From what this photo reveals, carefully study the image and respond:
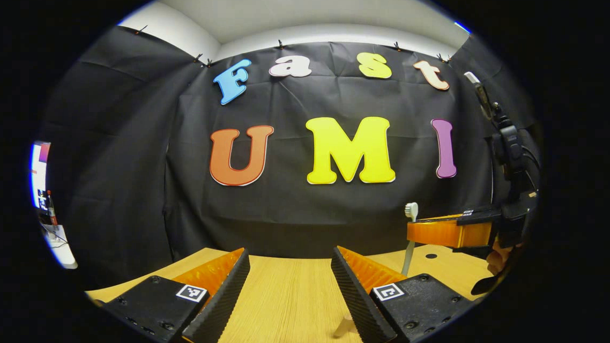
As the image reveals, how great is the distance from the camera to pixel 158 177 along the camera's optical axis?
1.764ft

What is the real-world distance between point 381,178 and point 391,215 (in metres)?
0.16

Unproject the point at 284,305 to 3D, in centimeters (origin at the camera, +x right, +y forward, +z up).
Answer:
(-3.5, 25.1, -31.6)

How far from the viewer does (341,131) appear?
61.3cm

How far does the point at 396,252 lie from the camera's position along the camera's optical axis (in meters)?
0.51

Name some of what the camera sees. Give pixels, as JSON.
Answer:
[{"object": "pale wooden peg", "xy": [343, 327]}]

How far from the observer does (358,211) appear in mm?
546

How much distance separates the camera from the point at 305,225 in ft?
1.80

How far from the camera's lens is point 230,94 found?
67.4 cm

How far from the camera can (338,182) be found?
0.58 meters

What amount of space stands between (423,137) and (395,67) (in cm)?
50.2

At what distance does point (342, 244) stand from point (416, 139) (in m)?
0.54

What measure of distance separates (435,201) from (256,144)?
29.78 inches

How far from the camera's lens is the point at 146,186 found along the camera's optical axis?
0.47 metres

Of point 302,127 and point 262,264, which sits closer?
point 262,264

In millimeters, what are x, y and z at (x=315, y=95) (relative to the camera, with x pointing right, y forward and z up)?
(49, 655, 362)
